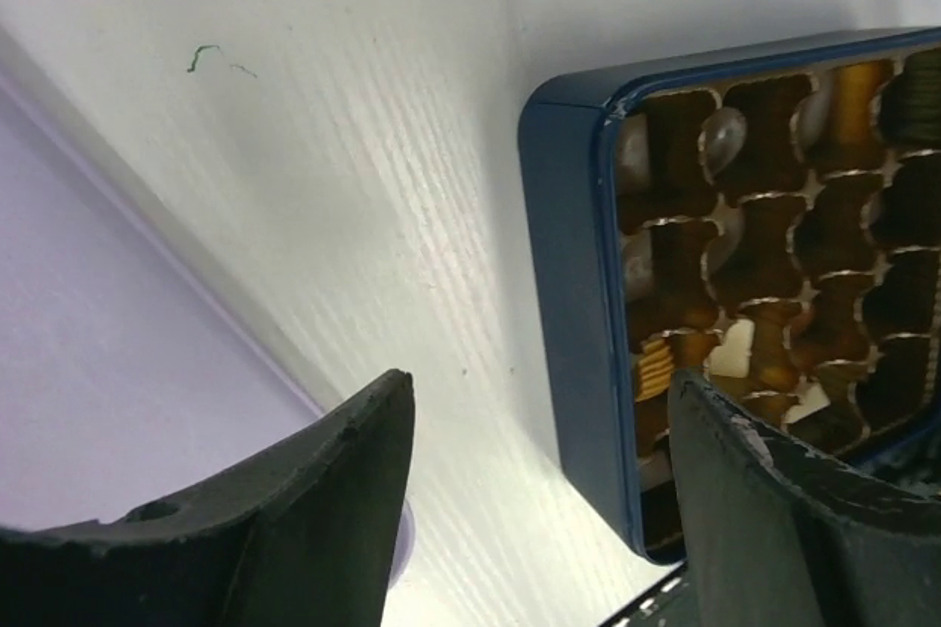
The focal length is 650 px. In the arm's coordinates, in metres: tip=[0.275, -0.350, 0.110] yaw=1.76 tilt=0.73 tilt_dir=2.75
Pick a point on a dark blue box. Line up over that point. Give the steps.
Dark blue box: pixel (771, 163)
Spot straight below the gripper: (420, 279)
Error right in the picture ~ 0.125 m
Error up in the picture ~ 0.038 m
Picture right, in the arm's axes = (cos(yaw), sin(yaw)) = (cos(1.76), sin(1.76)) = (-0.188, 0.982)
Picture up, in the arm's axes = (-sin(yaw), cos(yaw)) = (-0.982, -0.188)
Move = error right * picture right + error up * picture up = 0.125 * (-0.188, 0.982) + 0.038 * (-0.982, -0.188) = (-0.061, 0.116) m
Goal = tip + move = (0.275, -0.350) + (-0.061, 0.116) = (0.214, -0.234) m
Distance to move = sqrt((-0.061)**2 + 0.116**2) = 0.131 m
Already lined up (within 0.02 m)? 0.131 >= 0.02, so no
